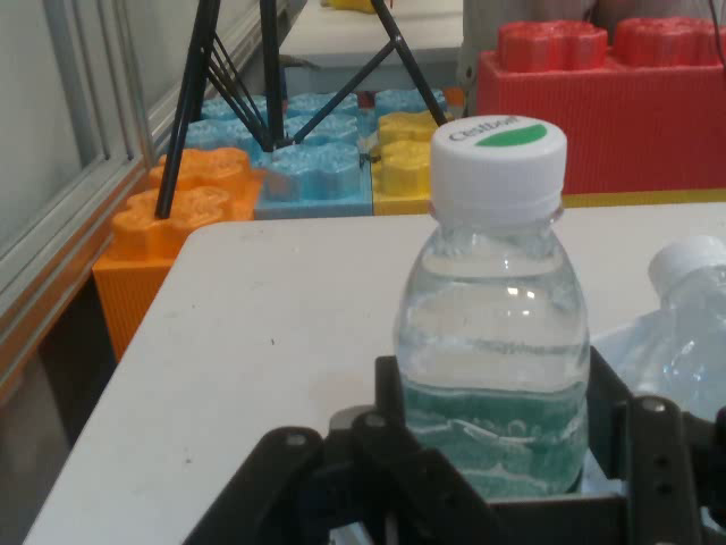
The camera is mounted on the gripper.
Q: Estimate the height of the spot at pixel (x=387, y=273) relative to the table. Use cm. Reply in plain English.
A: Measured up from the table, the spot at pixel (x=387, y=273) is at 0.0cm.
